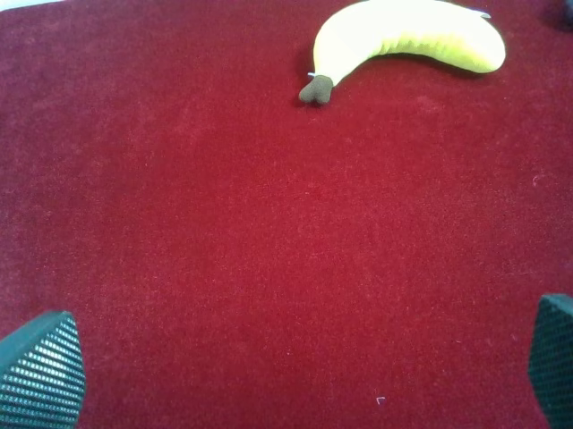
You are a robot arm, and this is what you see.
* **point x=51, y=370 depth value:** 10.6cm
* **point x=3, y=147 z-depth:** 48.4cm
* **sensor-to-point x=153, y=120 distance:** 49.0cm
* **deeper of point x=211, y=138 and point x=377, y=414:** point x=211, y=138
* **point x=341, y=253 depth value:** 40.5cm
